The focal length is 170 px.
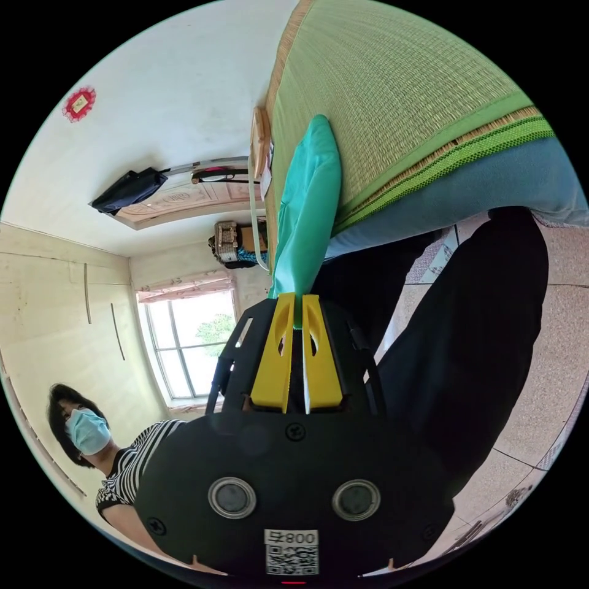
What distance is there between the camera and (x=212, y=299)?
324.2cm

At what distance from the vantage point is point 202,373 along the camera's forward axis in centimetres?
339.9

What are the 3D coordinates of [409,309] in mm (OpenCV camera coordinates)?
(617, 68, 848)

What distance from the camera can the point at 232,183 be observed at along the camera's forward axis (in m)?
1.554

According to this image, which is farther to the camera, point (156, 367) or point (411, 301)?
point (156, 367)

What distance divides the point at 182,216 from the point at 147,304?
2058mm

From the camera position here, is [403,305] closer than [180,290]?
Yes

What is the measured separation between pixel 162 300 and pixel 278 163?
3.465 meters

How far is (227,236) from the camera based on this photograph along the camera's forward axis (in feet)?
7.813

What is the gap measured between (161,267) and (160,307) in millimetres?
882

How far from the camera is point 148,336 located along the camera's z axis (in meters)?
2.907

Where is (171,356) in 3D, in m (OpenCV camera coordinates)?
(-2.925, 1.348, 3.199)

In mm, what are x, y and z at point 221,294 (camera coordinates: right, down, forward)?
(-1548, -48, 3265)

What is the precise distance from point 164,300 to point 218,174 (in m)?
2.800

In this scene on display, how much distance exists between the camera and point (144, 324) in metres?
2.834

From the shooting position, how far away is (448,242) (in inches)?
23.39

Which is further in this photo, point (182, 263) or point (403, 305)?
point (182, 263)

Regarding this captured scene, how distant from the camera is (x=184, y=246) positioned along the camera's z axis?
2889mm

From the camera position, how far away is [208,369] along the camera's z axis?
3.422 metres

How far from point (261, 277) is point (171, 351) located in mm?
2701

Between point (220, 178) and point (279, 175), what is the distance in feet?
3.306
